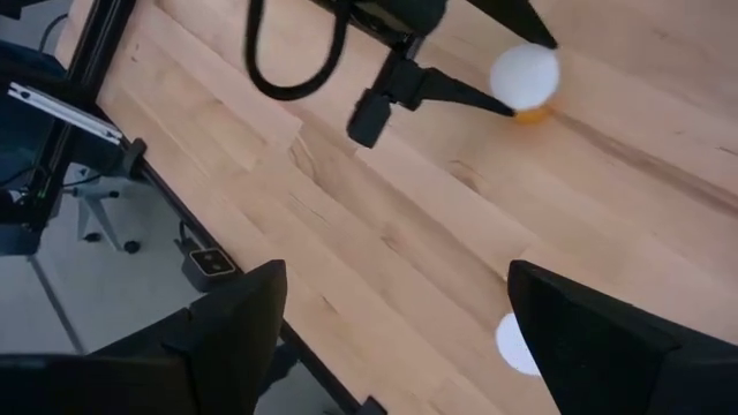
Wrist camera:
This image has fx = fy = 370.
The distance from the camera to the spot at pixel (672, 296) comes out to 27 cm.
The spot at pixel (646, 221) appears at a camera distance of 28 cm.
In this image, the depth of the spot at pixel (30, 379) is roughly 4 cm.
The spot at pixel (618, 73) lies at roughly 29 cm from the camera.
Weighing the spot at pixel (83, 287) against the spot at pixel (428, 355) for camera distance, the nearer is the spot at pixel (428, 355).
